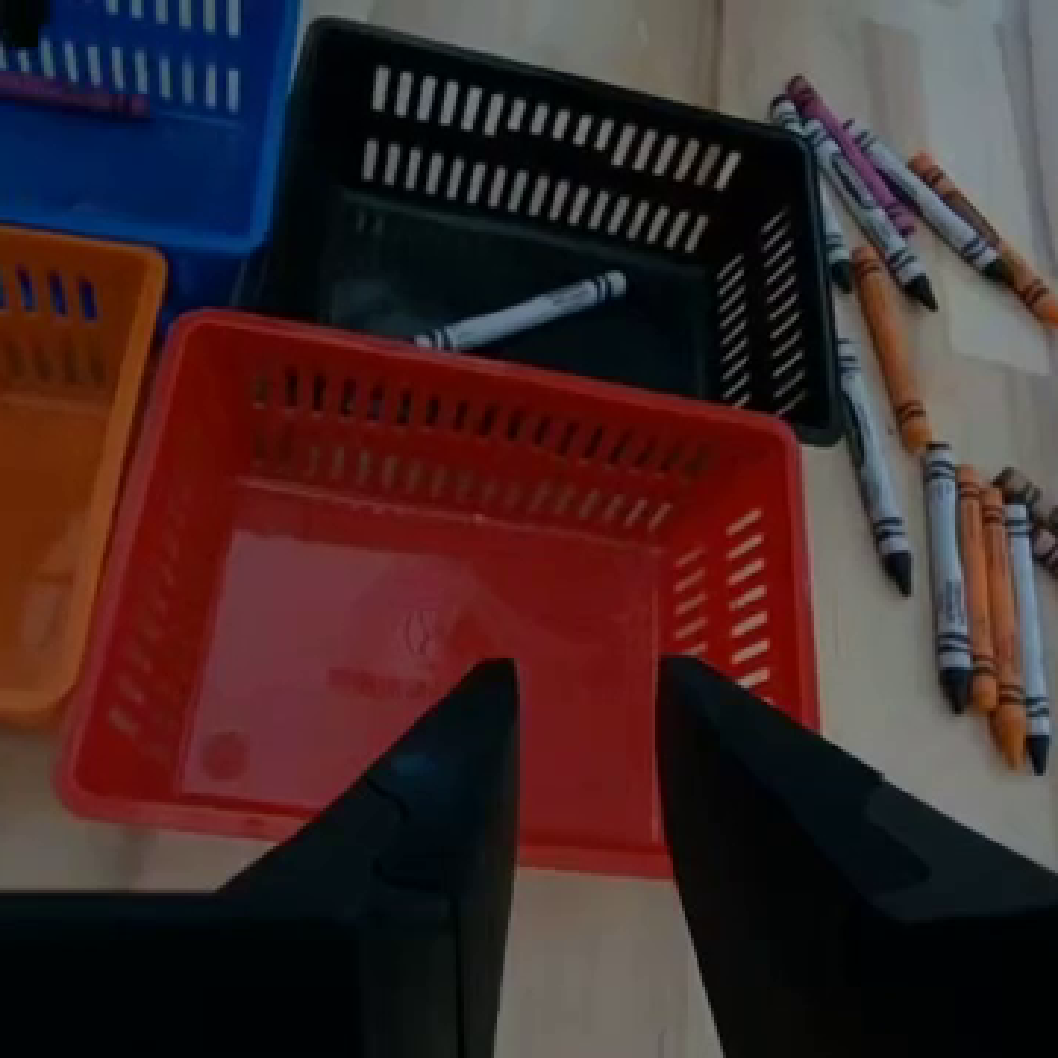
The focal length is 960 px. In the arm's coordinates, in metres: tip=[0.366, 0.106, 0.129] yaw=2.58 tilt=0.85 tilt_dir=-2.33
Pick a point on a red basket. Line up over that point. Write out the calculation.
Red basket: at (430, 601)
Where the gripper would land: (412, 865)
Gap right in the picture ≈ 0.001 m
Gap up in the picture ≈ 0.068 m
Picture right, in the arm's axes = (cos(yaw), sin(yaw)) = (cos(2.58), sin(2.58)) = (-0.846, 0.533)
Picture up, in the arm's axes = (-sin(yaw), cos(yaw)) = (-0.533, -0.846)
Move = gap right * picture right + gap up * picture up = 0.001 * (-0.846, 0.533) + 0.068 * (-0.533, -0.846) = (-0.037, -0.057) m
New position = tip + move = (0.366, 0.106) + (-0.037, -0.057) = (0.329, 0.049) m
Distance to move = sqrt((-0.037)^2 + (-0.057)^2) = 0.068 m
Lined up already (within 0.02 m)? 0.068 >= 0.02, so no
